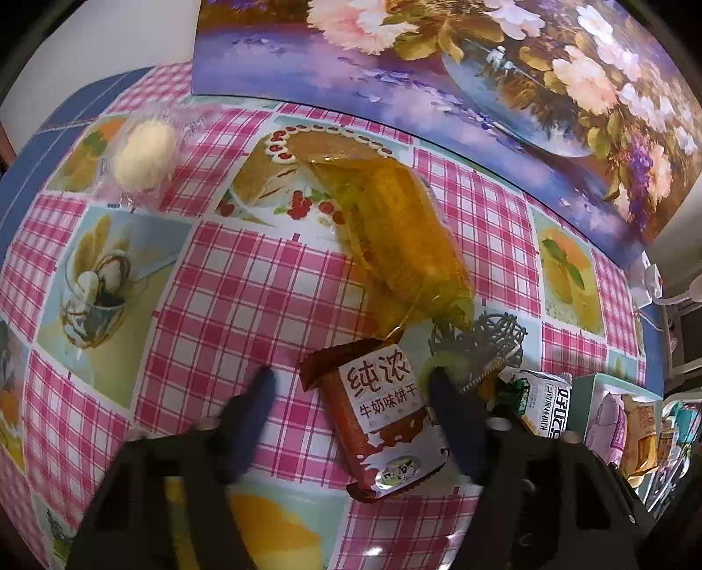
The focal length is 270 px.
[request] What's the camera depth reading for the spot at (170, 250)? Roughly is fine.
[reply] 132 mm
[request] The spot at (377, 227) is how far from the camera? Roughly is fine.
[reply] 122 mm
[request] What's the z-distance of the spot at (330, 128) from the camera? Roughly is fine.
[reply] 185 mm
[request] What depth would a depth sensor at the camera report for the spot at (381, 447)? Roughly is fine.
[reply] 100 mm
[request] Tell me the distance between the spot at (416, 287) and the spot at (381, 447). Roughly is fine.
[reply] 70 mm
